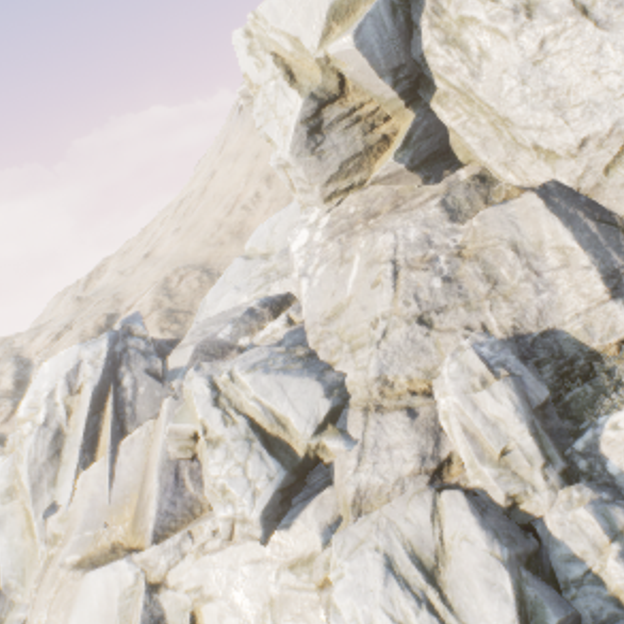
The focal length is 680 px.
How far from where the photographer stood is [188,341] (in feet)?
82.8

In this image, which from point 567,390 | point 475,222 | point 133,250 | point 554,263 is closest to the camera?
point 567,390

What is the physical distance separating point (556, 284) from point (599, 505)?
5.97m

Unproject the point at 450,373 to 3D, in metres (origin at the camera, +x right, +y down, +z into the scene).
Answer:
(3.45, 1.45, 16.89)

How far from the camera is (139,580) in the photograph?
65.6ft

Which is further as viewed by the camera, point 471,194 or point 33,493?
point 33,493

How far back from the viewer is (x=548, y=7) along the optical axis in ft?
59.3

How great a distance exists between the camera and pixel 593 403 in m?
16.6

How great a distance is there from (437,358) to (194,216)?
4575cm

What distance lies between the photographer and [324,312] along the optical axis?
73.3 feet

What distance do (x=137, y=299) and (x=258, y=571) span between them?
32204mm

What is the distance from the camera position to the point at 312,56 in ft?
75.3

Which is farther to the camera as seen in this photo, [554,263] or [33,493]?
[33,493]

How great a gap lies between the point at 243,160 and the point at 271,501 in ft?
157

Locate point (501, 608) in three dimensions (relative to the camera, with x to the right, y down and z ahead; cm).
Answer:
(375, 570, 1385)

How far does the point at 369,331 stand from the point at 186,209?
4804cm

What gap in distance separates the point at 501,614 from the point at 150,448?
12795 mm

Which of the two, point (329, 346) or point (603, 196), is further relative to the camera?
point (329, 346)

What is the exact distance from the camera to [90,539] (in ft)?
72.7

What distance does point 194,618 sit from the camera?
18.7 metres

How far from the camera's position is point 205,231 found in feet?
179

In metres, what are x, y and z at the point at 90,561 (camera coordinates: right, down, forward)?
(-6.43, 7.17, 21.45)

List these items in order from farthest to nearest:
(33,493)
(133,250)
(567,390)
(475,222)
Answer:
(133,250), (33,493), (475,222), (567,390)
